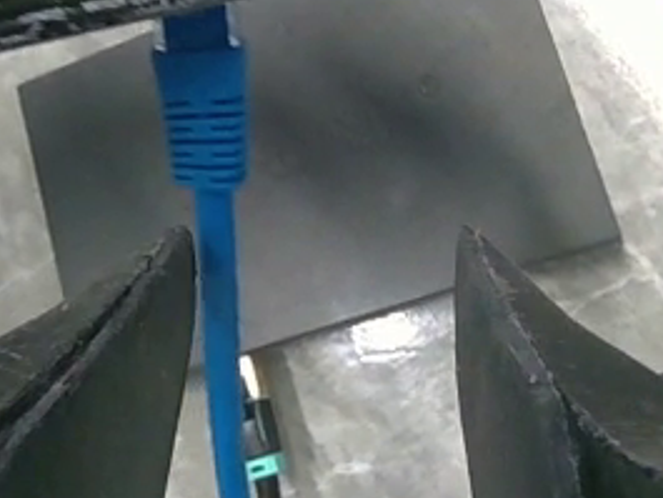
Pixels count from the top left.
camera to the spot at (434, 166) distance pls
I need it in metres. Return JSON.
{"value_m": 0.264}
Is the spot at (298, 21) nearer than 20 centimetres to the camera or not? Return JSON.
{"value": false}
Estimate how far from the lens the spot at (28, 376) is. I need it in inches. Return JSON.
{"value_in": 3.6}
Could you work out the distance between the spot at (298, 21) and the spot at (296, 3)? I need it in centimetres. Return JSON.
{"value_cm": 0.5}
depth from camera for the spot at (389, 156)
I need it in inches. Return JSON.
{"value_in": 10.5}
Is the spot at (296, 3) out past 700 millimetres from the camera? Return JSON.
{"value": false}
